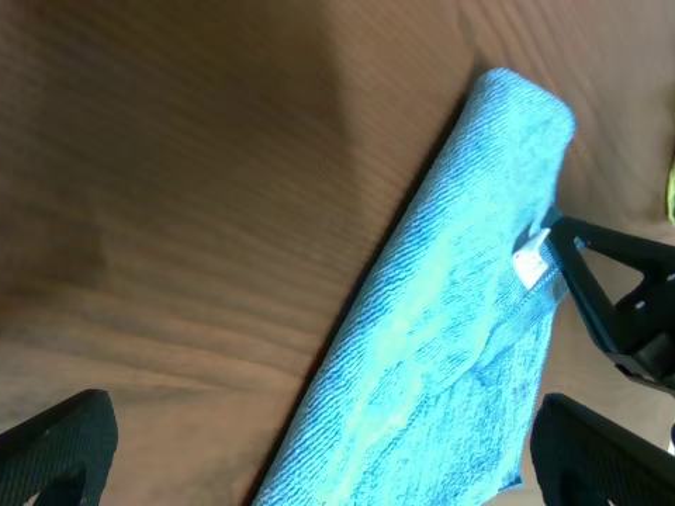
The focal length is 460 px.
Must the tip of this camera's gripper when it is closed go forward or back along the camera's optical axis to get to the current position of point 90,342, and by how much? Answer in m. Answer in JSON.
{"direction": "forward", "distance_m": 0.034}

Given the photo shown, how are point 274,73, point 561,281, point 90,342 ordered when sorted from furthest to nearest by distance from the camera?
1. point 561,281
2. point 274,73
3. point 90,342

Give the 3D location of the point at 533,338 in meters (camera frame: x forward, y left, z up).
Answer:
(0.298, -0.126, -0.055)

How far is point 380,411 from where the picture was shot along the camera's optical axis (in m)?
0.212

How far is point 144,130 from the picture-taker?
0.130m

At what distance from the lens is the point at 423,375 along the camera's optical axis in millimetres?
233

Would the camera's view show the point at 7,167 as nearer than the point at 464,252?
Yes

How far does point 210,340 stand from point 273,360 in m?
0.031

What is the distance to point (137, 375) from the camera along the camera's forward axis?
140 mm

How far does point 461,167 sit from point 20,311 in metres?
0.183

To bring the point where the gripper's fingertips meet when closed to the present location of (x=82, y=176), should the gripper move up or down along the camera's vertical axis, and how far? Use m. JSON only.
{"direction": "up", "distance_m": 0.055}

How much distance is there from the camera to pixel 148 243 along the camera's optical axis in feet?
0.448

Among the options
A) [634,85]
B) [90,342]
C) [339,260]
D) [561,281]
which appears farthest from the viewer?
[634,85]

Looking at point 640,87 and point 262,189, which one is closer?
point 262,189

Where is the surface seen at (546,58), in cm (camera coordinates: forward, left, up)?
(29.2, -13.1, 12.3)

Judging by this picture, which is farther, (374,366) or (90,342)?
(374,366)

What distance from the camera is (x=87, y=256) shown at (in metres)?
0.125

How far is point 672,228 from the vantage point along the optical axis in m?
0.599

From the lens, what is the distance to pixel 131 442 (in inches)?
5.62

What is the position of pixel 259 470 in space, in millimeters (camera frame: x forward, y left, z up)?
(182, 32, -88)

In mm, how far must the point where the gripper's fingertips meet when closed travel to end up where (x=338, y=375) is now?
96

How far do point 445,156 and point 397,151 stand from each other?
0.087ft

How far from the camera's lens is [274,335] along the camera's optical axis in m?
0.176

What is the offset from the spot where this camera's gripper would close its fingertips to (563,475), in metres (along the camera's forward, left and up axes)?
(-0.010, -0.046, -0.007)

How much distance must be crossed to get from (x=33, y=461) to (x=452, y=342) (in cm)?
20.4

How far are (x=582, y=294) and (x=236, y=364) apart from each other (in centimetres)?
19.6

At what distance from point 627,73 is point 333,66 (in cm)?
34.4
